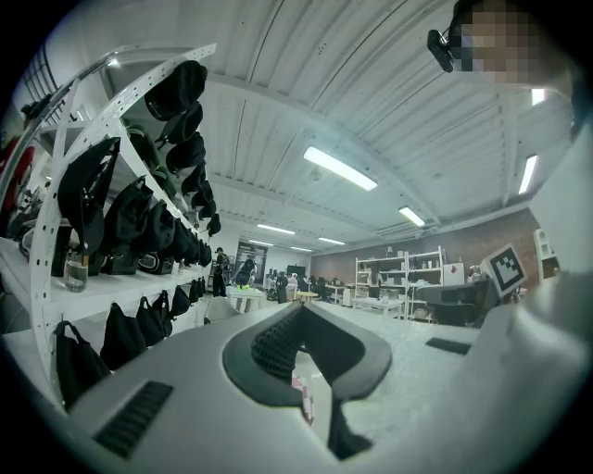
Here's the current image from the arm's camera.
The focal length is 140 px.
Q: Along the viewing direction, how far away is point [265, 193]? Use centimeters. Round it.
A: 288 centimeters
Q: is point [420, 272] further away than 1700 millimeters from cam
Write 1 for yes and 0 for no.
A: 1
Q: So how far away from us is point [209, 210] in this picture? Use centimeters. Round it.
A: 118 centimeters
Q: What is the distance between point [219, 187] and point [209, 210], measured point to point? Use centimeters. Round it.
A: 223 centimeters
